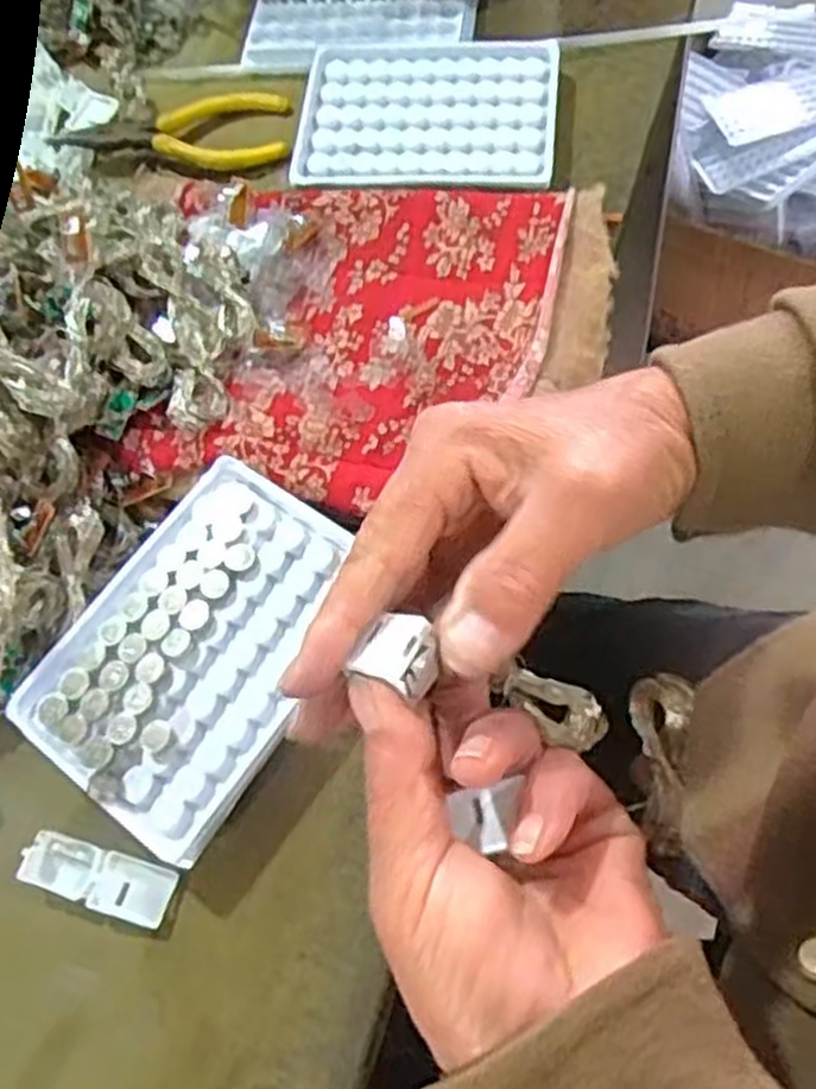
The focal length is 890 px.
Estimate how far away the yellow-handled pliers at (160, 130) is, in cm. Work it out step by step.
Opposite edges: (49, 143), (288, 143)
True size parallel to the image plane ≈ 12.8 cm
Size in the image = 288 - 49 = 239 px
Depth = focal length × true size / size in the image = 890 × 12.8 / 239 = 47.7 cm
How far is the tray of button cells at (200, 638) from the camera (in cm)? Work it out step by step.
Opposite edges: (327, 518), (88, 796)
True size parallel to the image plane ≈ 14.1 cm
Size in the image = √((327 - 88)² + (796 - 518)²) = 367 px
Depth = focal length × true size / size in the image = 890 × 14.1 / 367 = 34.2 cm
